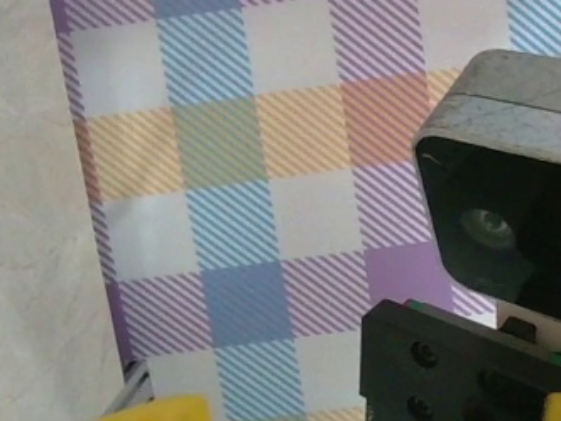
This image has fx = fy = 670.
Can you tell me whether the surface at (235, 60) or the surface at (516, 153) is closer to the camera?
surface at (516, 153)

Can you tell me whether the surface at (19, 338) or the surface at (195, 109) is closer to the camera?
surface at (19, 338)

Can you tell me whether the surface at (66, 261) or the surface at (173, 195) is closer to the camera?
surface at (66, 261)

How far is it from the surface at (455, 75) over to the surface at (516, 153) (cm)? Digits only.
59.2

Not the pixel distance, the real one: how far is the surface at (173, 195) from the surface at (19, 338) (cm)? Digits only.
23.7

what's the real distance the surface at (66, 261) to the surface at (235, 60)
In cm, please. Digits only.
25.1

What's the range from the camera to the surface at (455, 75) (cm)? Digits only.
65.0

